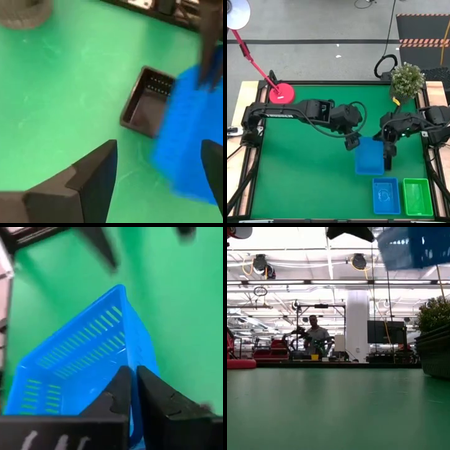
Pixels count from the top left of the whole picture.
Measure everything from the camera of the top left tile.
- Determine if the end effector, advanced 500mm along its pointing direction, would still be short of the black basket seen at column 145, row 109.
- no
